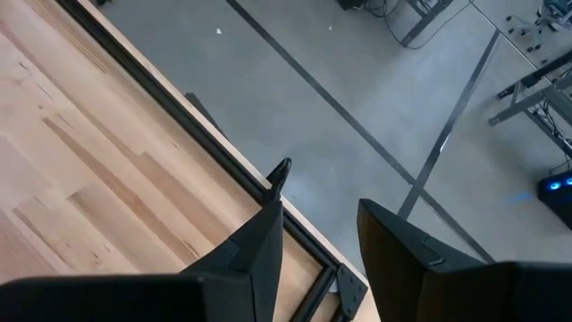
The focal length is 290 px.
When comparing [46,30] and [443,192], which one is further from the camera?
[443,192]

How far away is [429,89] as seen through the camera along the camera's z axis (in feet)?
8.230

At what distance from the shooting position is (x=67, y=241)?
34.7 centimetres

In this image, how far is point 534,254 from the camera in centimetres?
215.3

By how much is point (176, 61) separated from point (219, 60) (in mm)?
239

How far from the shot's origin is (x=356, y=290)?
0.458 m

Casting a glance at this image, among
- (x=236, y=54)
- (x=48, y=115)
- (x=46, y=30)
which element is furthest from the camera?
(x=236, y=54)

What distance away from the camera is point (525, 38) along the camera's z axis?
13.211 ft

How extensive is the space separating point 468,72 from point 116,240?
3460 mm

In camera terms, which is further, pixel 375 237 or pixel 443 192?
pixel 443 192

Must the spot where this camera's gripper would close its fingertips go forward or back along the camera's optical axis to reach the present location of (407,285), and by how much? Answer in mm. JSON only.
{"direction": "back", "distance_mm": 42}

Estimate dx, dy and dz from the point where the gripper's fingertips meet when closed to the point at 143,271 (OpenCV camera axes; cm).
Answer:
(-20.0, 12.1, 25.9)

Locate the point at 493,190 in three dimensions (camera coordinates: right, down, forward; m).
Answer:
(1.593, 0.228, 2.268)

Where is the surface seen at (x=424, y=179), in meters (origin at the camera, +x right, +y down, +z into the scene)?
(0.913, 0.118, 1.981)

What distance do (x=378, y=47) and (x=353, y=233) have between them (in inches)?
65.85

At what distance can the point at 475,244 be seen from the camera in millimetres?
1922

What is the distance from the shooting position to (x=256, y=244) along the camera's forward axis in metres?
0.070

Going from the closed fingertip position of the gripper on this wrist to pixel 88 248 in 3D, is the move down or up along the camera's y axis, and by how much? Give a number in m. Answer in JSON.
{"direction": "down", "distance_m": 0.088}

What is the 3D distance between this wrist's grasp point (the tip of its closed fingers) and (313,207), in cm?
141.7

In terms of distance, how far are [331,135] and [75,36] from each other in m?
1.448

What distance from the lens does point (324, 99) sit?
190.0 centimetres

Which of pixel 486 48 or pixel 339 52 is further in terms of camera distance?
pixel 486 48

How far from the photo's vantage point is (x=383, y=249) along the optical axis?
0.079m

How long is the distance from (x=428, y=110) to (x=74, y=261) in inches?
98.74

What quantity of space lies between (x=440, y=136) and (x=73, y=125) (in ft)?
7.817

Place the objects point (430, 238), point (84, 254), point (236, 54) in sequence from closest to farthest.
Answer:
point (430, 238) < point (84, 254) < point (236, 54)

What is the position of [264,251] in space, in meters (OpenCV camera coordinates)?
(-0.006, 0.022, 0.070)
